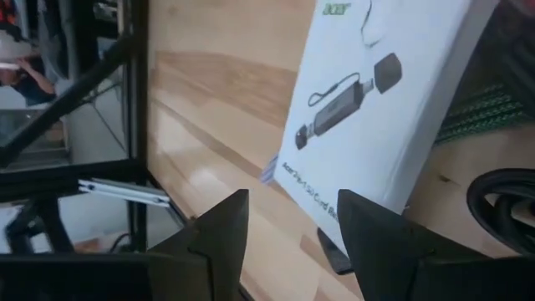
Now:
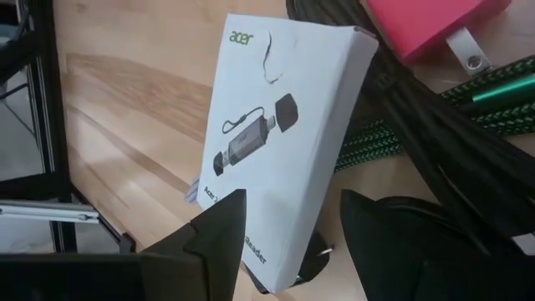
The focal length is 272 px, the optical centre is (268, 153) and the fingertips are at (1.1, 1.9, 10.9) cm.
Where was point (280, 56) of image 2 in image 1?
[382, 18]
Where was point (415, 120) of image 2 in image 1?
out of view
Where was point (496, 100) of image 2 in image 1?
out of view
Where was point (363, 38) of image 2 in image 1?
out of view
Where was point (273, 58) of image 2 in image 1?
[374, 22]
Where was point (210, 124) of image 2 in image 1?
[294, 99]
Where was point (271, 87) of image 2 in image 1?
[370, 51]
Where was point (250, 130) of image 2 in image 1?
[342, 98]
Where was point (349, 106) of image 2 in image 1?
[464, 58]
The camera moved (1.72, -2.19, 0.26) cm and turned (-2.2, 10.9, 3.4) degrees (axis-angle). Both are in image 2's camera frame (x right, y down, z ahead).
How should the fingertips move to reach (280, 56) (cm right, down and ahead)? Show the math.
Match in image 1: (382, 18)
Lens distortion: small
With the camera's turn undone = (382, 18) rotated by (2.2, -10.9, -3.4) degrees = (319, 8)
Shift in y = 8 - 56 = -48 px
Pixels from centre = 8 - 153 = -145 px
Depth = (focal length × move down - pixels from centre × move ahead) / shift = (272 × (-2.19) - (-145) × 0.26) / (-48) = (-595.68 - (-37.7)) / (-48) = -557.98 / (-48) = 11.6 cm
Right of the camera = (x - centre x) × depth / focal length = (280 - 268) × 11.6 / 272 = 0.5 cm
Down from the camera = (y - centre y) × depth / focal length = (56 - 153) × 11.6 / 272 = -4.1 cm
From the fingertips = (right, down, depth) - fingertips = (0.5, -4.1, 11.6) - (1.1, 1.9, 10.9) = (-0.6, -6.0, 0.7) cm
Between the fingers? no
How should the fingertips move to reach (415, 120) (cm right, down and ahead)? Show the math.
Match in image 1: out of view, so can't triangulate
Depth by eye ≈ 10.1 cm
Right of the camera = (x - centre x) × depth / focal length = (415 - 268) × 10.1 / 272 = 5.5 cm
Down from the camera = (y - centre y) × depth / focal length = (120 - 153) × 10.1 / 272 = -1.2 cm
From the fingertips = (right, down, depth) - fingertips = (5.5, -1.2, 10.1) - (1.1, 1.9, 10.9) = (4.4, -3.1, -0.8) cm
Between the fingers? no
